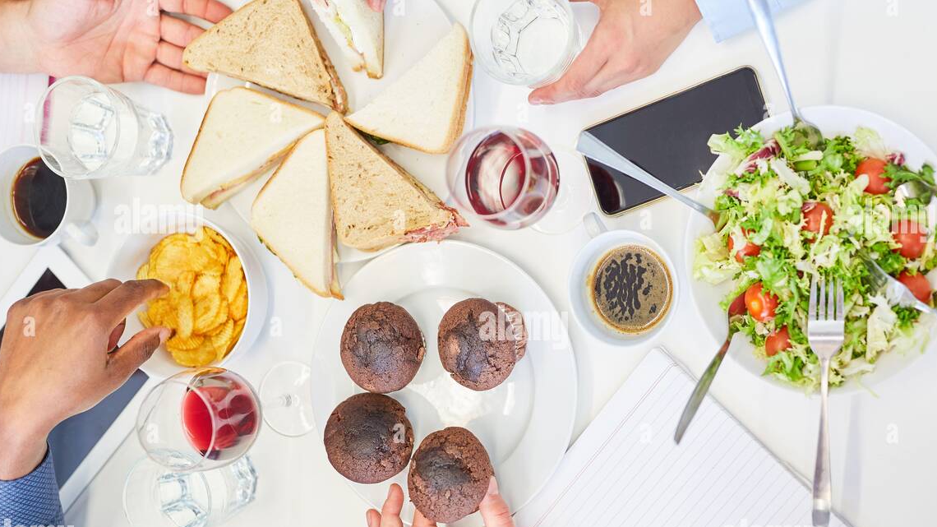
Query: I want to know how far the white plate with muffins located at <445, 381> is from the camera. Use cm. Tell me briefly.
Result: About 79.7 centimetres.
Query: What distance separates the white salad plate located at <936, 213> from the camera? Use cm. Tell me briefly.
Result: About 69.0 centimetres from the camera.
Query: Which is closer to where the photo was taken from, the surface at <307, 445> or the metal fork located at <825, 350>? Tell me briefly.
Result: Closer: the metal fork located at <825, 350>
